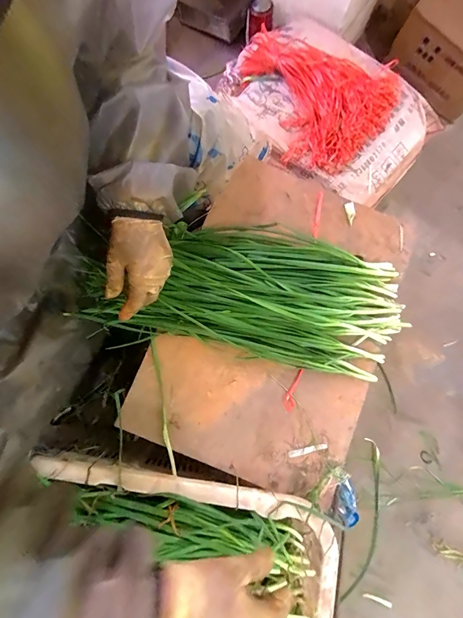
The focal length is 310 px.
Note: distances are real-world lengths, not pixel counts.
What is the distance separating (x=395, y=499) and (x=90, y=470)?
772 millimetres

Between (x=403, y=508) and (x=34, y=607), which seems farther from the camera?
(x=403, y=508)

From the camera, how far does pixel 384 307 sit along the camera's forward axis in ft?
1.654

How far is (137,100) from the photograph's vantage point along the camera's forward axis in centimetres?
32.3

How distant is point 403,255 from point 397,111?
1.401 ft

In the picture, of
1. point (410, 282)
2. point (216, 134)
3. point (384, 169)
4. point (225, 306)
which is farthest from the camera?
point (410, 282)

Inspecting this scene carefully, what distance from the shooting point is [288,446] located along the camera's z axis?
0.496 m

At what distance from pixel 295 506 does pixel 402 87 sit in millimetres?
922

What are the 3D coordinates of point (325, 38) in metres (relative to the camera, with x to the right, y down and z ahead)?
(0.244, -0.700, 0.794)

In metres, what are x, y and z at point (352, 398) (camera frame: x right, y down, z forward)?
(0.203, 0.150, 0.514)

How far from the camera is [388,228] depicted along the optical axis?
1.852 feet

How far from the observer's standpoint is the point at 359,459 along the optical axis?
2.686 feet

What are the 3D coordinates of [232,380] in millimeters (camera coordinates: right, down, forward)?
(2, 118, 506)

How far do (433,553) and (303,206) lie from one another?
3.057 feet

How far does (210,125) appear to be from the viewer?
0.400 m

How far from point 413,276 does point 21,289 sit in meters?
0.971

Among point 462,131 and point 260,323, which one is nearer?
point 260,323

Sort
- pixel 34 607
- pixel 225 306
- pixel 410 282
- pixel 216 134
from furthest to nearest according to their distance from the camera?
pixel 410 282
pixel 225 306
pixel 216 134
pixel 34 607

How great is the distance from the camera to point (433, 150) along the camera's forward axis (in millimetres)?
901

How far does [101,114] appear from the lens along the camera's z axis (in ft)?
1.099

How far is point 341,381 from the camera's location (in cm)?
51.4

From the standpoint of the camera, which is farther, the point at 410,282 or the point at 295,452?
the point at 410,282

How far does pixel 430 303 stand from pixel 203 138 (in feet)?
2.730
